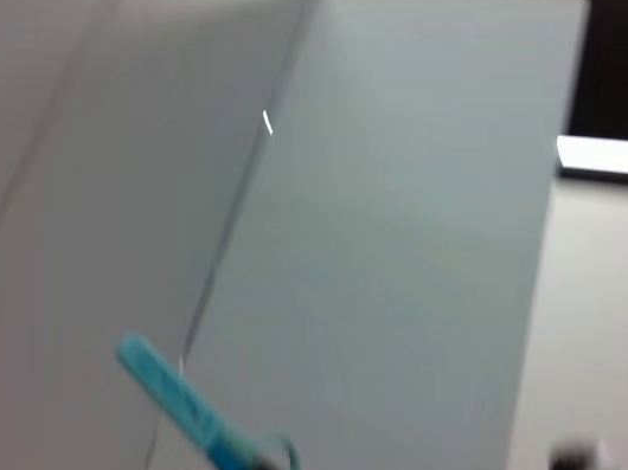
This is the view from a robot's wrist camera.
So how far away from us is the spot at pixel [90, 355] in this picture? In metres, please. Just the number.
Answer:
0.685
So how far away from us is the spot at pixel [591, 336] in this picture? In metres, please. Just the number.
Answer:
2.969
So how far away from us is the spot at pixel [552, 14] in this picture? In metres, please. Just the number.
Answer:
1.012
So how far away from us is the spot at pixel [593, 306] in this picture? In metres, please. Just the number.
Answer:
3.019
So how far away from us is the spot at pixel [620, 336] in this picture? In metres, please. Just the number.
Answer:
2.950
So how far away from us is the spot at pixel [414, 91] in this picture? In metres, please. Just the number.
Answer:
0.994
